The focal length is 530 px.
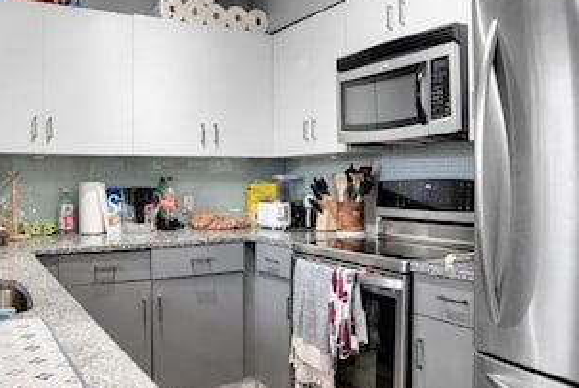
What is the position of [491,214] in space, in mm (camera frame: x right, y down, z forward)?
(556, 57, 1534)

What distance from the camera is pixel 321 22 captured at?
3035 mm

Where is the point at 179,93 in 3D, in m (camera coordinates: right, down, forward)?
(-0.68, -0.61, 3.17)

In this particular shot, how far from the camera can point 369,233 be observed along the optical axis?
2.96m

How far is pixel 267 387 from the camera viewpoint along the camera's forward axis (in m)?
2.92

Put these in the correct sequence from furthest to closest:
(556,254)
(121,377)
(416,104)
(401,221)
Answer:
(401,221) > (416,104) > (556,254) > (121,377)

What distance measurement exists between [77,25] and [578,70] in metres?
2.48

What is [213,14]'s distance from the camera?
3318 mm

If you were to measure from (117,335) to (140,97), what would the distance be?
136 centimetres

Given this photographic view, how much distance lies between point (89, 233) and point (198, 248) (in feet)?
2.30

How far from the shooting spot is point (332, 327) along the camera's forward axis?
7.21ft

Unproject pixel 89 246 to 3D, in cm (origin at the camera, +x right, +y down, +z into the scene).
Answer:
(-101, 26, 254)

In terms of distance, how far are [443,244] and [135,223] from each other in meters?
1.83

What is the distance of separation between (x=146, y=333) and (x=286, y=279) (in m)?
0.78

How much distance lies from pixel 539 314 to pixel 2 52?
2664 millimetres

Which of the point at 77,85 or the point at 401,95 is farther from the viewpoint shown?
the point at 77,85

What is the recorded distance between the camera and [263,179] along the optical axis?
382 centimetres

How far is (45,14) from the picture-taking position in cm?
274

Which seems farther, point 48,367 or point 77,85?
point 77,85

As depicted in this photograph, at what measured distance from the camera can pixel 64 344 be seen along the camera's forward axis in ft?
3.29

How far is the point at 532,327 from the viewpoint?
4.70 ft

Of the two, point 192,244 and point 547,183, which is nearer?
point 547,183

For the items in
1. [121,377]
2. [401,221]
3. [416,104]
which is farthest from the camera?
[401,221]
